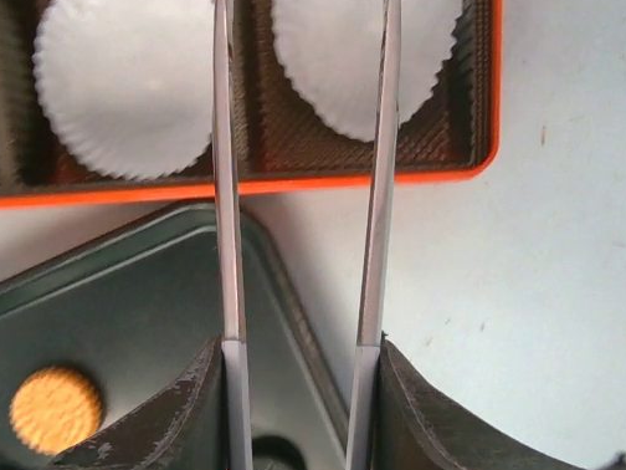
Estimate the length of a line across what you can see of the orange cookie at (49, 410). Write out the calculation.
True span ≈ 5.1 cm
Edge pixels: (14, 429), (94, 388)
Span in pixels = √((94 − 14)² + (429 − 388)²) = 90 px
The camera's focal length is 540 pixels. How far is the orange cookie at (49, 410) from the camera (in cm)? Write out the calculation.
Distance from the camera = focal length × true span / span in pixels = 540 × 5.1 / 90 = 30.6 cm
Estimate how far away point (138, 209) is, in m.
0.282
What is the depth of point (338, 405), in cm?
28.9
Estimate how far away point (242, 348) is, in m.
0.136
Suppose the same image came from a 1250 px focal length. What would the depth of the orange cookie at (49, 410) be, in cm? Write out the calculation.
Distance from the camera = focal length × true span / span in pixels = 1250 × 5.1 / 90 = 70.8 cm
